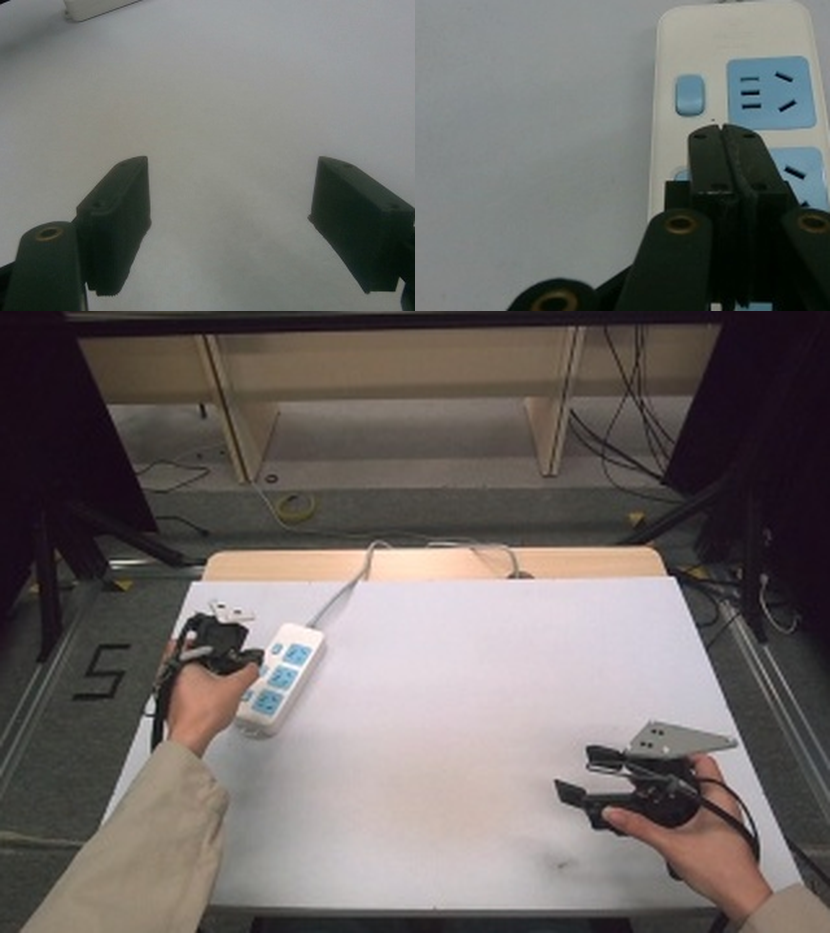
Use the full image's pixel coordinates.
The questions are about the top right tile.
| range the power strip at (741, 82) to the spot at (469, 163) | 138 millimeters |
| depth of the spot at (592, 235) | 184 millimeters |
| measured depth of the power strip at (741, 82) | 161 millimeters |
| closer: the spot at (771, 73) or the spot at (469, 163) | The spot at (771, 73) |
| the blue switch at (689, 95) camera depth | 163 millimeters |
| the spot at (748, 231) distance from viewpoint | 75 millimeters |
